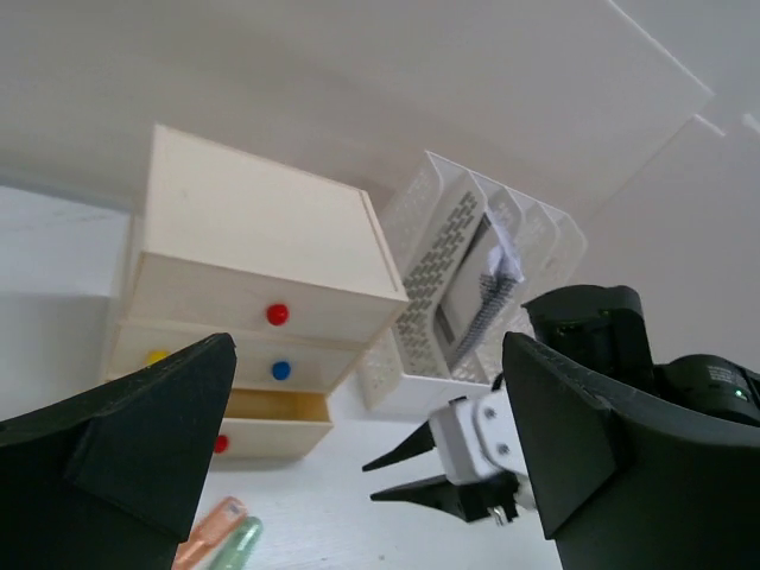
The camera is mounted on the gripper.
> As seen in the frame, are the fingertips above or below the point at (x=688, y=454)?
In the frame, the fingertips are above the point at (x=688, y=454).
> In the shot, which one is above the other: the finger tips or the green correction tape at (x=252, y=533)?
In the shot, the finger tips are above the green correction tape at (x=252, y=533).
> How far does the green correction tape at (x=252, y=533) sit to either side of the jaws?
It comes to 4.8in left.
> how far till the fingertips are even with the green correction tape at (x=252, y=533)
About 0.7in along the axis.
